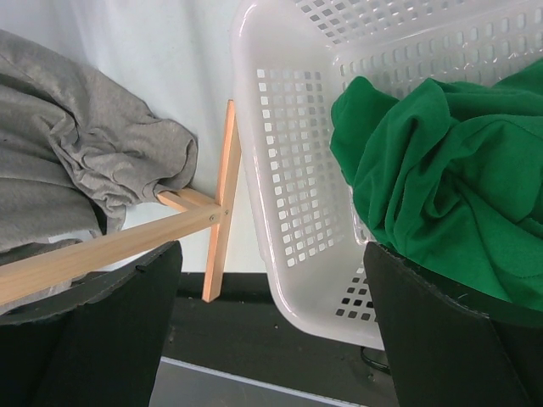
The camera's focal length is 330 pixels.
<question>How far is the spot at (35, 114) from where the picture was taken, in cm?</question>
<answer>Its depth is about 55.7 cm.</answer>
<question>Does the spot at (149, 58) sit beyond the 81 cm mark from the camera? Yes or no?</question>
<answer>No</answer>
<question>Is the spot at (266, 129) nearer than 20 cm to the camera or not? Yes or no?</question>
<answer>No</answer>
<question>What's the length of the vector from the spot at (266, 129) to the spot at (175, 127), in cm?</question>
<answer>Around 22.1 cm, point to point.</answer>
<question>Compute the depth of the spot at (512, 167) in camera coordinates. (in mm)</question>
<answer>It's about 158 mm away.</answer>
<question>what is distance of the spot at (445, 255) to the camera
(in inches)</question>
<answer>Close to 6.8 in.</answer>
